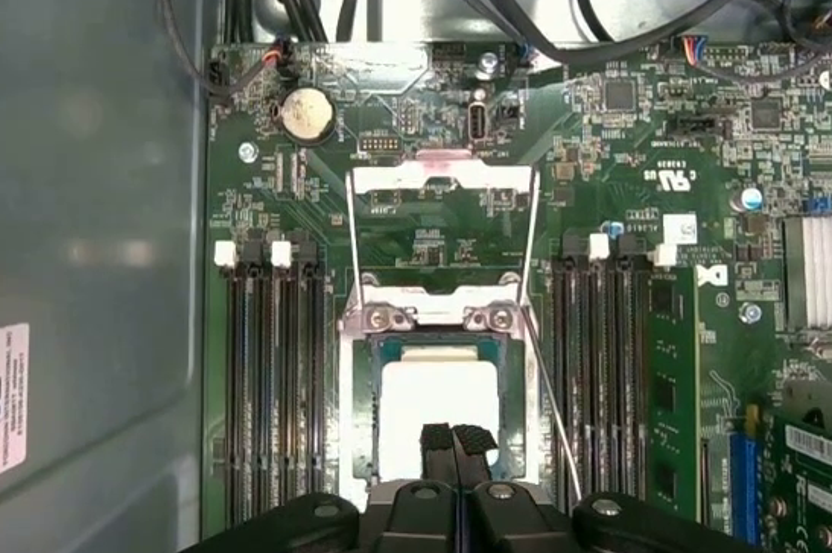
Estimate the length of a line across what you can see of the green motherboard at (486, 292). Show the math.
Actual size: about 22.9 cm
Opposite edges: (206, 288), (813, 298)
Size in the image = sqrt((813 - 206)^2 + (298 - 288)^2) = 607 px
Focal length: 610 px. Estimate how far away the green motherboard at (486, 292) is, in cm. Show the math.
Depth = focal length * actual size / size in the image = 610 * 22.9 / 607 = 23.0 cm
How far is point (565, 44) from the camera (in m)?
0.251
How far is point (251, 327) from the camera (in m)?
0.230
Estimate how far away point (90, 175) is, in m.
0.158
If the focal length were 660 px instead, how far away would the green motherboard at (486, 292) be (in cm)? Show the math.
Depth = focal length * actual size / size in the image = 660 * 22.9 / 607 = 24.9 cm
